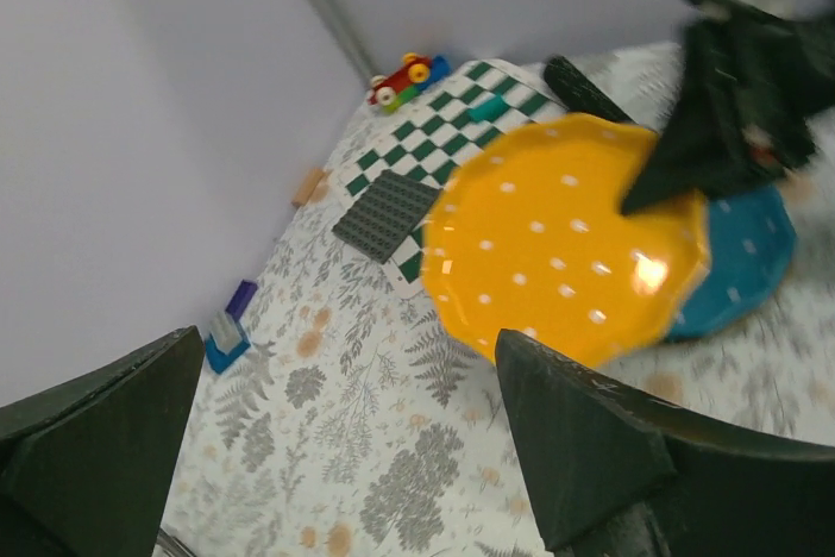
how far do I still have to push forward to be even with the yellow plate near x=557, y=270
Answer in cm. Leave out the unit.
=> 16
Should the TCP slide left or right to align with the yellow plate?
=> right
